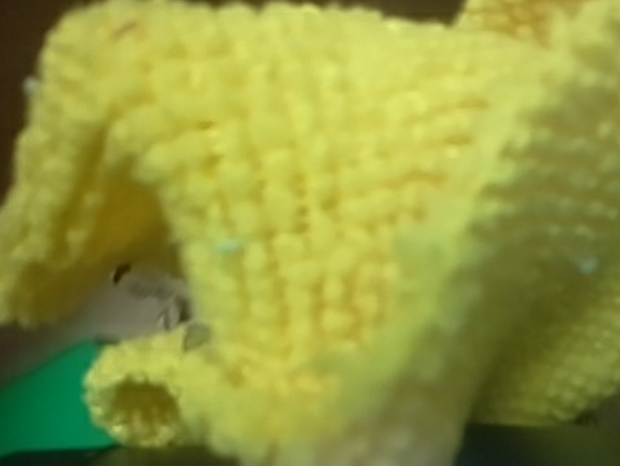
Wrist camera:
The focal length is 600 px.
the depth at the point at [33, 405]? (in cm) 16.1 cm
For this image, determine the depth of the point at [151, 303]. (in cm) 16.5 cm
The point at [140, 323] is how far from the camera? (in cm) 16.4 cm
